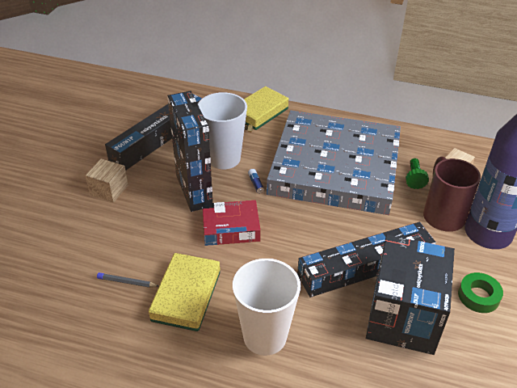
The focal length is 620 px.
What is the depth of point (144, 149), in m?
1.114
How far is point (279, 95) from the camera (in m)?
1.223
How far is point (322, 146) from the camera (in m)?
1.094
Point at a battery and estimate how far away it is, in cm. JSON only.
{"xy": [256, 181], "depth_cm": 106.1}
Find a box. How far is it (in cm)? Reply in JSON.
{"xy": [351, 260], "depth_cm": 90.1}
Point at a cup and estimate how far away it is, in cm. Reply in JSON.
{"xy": [224, 131], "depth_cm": 103.3}
